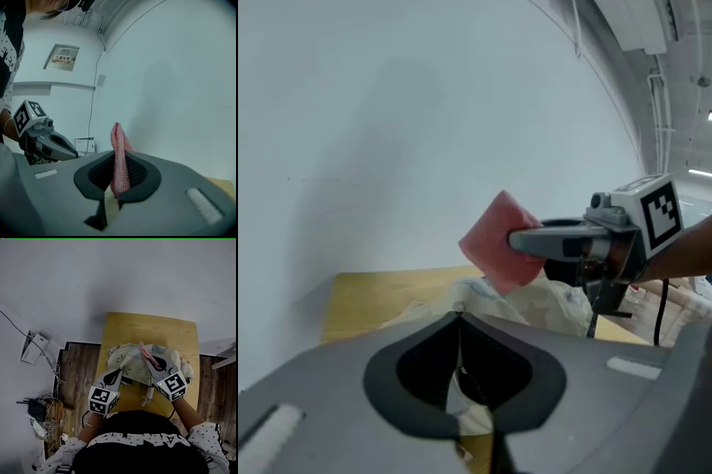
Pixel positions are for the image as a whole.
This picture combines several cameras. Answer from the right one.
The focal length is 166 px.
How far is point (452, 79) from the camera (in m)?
0.400
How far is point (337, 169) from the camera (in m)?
0.340
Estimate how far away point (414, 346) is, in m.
0.064
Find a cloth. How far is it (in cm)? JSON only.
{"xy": [498, 238], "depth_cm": 19.0}
